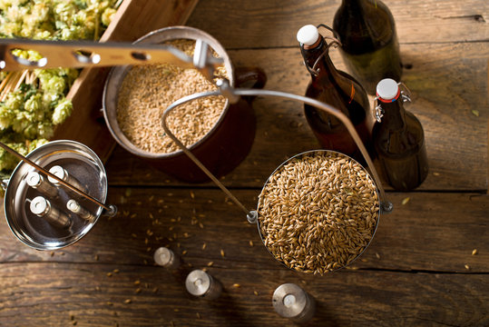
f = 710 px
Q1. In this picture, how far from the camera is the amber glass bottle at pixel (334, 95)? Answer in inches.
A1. about 32.7 inches

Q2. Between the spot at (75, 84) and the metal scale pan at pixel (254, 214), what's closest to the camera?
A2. the metal scale pan at pixel (254, 214)

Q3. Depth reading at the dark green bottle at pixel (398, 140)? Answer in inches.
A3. about 32.2 inches

